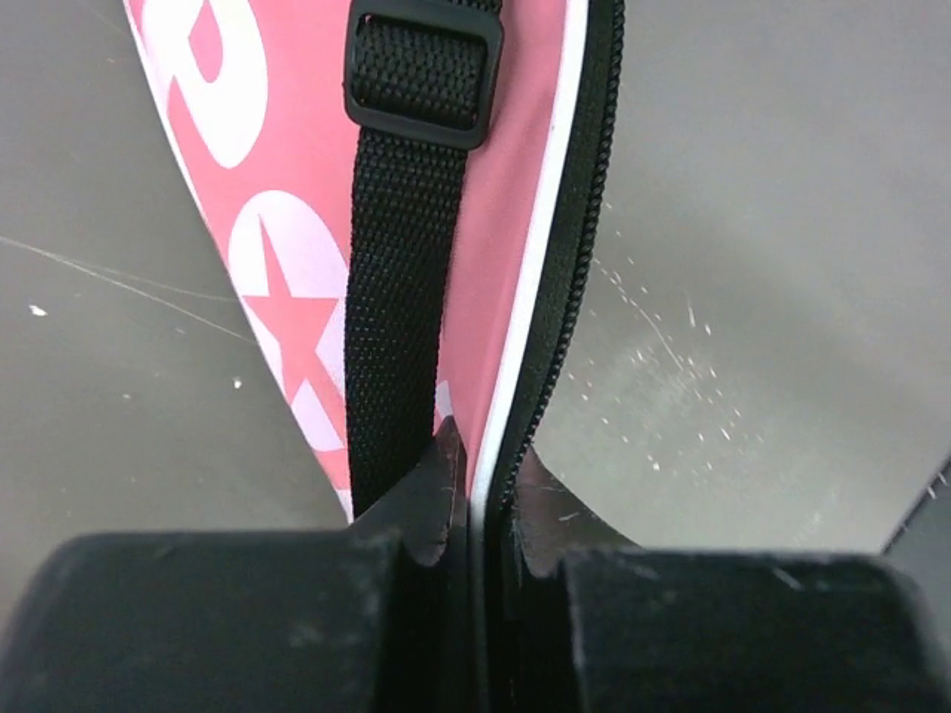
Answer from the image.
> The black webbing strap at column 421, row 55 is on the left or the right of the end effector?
Looks like left.
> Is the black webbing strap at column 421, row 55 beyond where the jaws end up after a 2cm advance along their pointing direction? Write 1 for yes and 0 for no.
0
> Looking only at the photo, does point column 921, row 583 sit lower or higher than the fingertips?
In the photo, point column 921, row 583 appears lower than the fingertips.
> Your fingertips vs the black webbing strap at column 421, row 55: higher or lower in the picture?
The fingertips are lower in the picture.
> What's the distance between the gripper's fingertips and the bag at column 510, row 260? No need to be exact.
Something like 0.07m.
